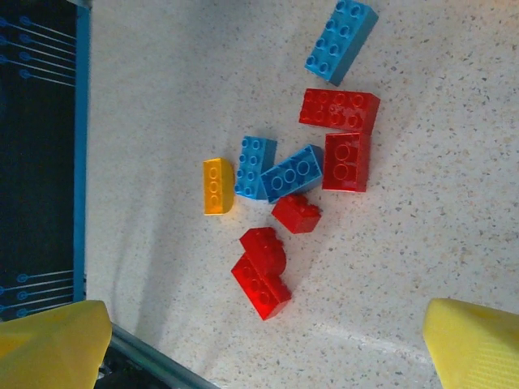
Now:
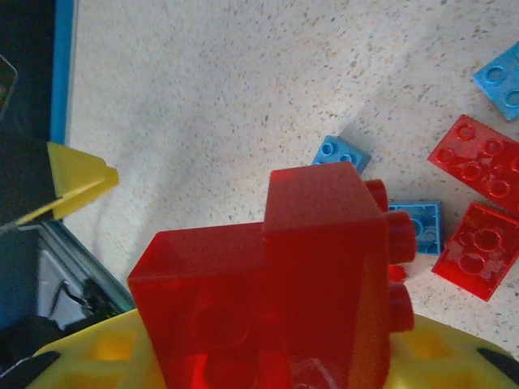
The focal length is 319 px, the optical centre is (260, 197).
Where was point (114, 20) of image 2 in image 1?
[113, 128]
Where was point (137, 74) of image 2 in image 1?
[130, 156]
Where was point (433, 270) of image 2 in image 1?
[322, 187]
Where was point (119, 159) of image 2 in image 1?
[124, 225]
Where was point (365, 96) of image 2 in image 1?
[264, 107]
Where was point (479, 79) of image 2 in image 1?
[307, 67]
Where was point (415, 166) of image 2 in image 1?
[302, 135]
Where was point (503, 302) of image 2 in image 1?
[379, 197]
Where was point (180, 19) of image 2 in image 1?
[153, 109]
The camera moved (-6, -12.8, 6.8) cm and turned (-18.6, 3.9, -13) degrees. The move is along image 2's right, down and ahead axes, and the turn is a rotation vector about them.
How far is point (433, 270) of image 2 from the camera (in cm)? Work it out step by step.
Same point in image 1: (322, 187)
Lens distortion: small
Corrected for the turn = (322, 187) rotated by (18.6, -3.9, 13) degrees = (316, 93)
Parallax in y = 93 - 270 = -177 px
Pixels from centre = 93 - 197 = -104 px
Depth = (focal length * move down - pixels from centre * move ahead) / parallax = (319 * (-12.8) - (-104) * 6.8) / (-177) = (-4083.2 - (-707.2)) / (-177) = -3376 / (-177) = 19.1 cm
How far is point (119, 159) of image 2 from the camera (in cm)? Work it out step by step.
Same point in image 1: (124, 225)
Lens distortion: small
Corrected for the turn = (124, 225) rotated by (18.6, -3.9, 13) degrees = (100, 83)
Parallax in y = 83 - 159 = -76 px
Pixels from centre = 83 - 197 = -114 px
Depth = (focal length * move down - pixels from centre * move ahead) / parallax = (319 * (-12.8) - (-114) * 6.8) / (-76) = (-4083.2 - (-775.2)) / (-76) = -3308 / (-76) = 43.5 cm
